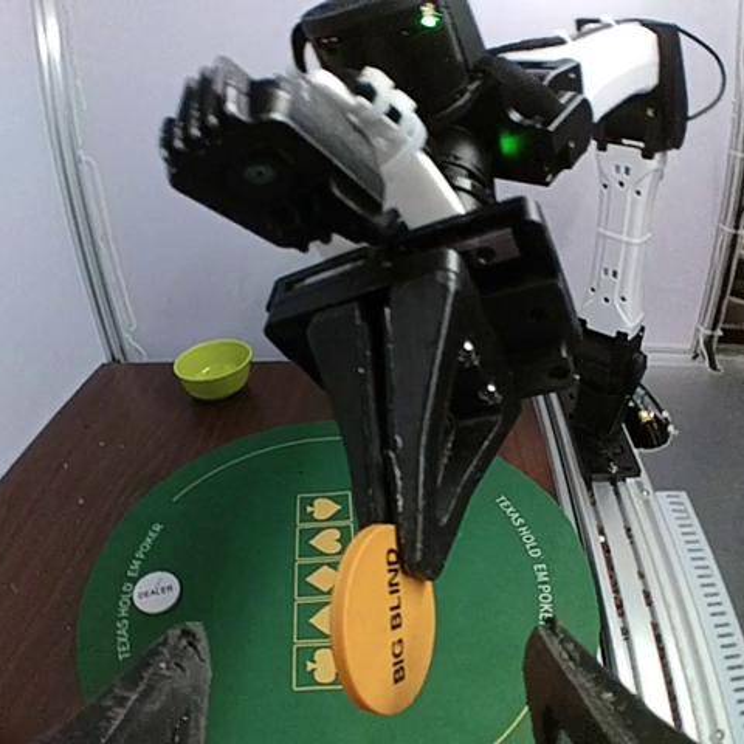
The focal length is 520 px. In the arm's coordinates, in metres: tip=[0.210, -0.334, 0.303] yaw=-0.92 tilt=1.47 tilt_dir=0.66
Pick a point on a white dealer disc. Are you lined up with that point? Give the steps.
White dealer disc: pixel (157, 589)
Spot straight below the gripper: (373, 690)
Error right in the image: about -0.218 m
Error up in the image: about 0.222 m
Image right, in the arm's axes = (cos(yaw), sin(yaw)) = (cos(-0.92), sin(-0.92)) = (0.606, -0.796)
Image up, in the arm's axes = (-sin(yaw), cos(yaw)) = (0.796, 0.606)
Move = error right * image right + error up * image up = -0.218 * (0.606, -0.796) + 0.222 * (0.796, 0.606) = (0.045, 0.308) m
Target = tip + move = (0.210, -0.334) + (0.045, 0.308) = (0.255, -0.026) m
Distance to move = sqrt(0.045^2 + 0.308^2) = 0.311 m
Lined up (within 0.02 m)? 0.311 >= 0.02, so no
